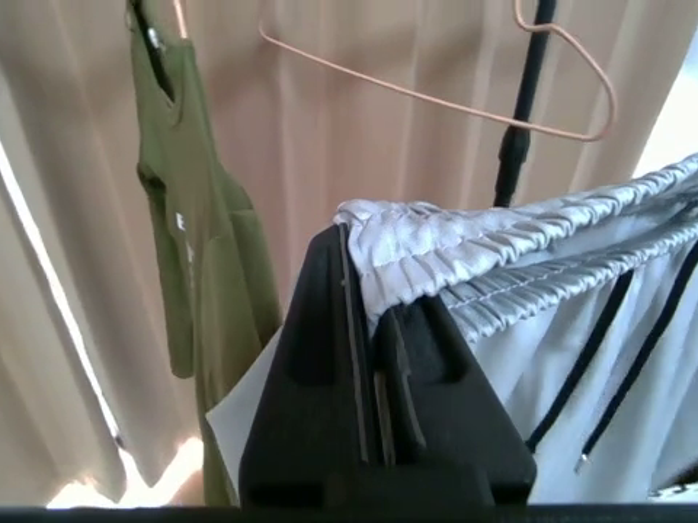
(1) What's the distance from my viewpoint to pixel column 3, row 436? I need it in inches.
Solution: It's about 29.2in away.
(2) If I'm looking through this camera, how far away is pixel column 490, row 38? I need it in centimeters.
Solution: Close to 74.5cm.
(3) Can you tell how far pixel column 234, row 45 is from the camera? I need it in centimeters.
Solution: Pixel column 234, row 45 sits about 58.1cm away.
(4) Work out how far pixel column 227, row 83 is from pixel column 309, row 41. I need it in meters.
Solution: Roughly 0.123m.
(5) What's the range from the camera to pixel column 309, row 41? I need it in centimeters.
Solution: 62.3cm or so.
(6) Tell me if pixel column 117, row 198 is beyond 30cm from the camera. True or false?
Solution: True
